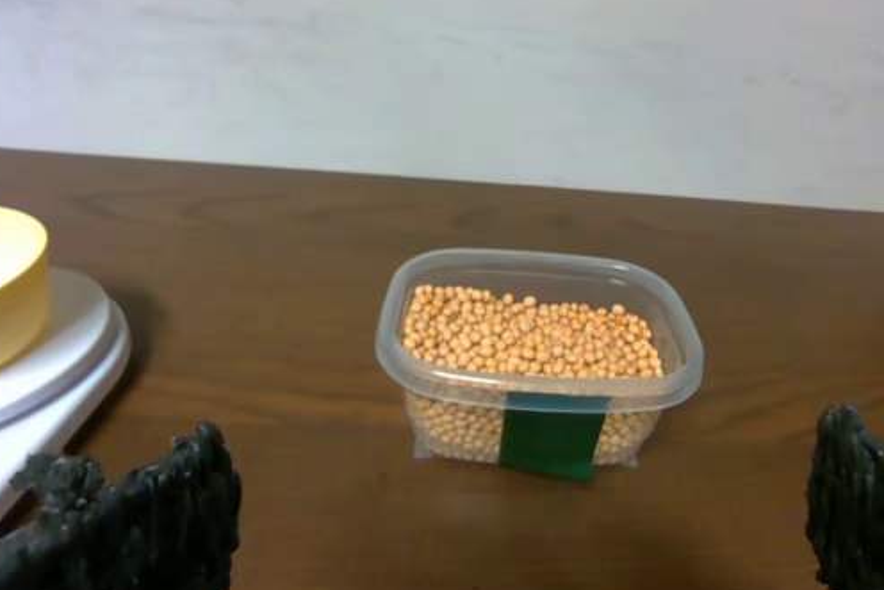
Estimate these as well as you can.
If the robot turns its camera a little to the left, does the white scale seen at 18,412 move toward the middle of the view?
yes

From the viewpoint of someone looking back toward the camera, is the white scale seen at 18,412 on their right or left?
right

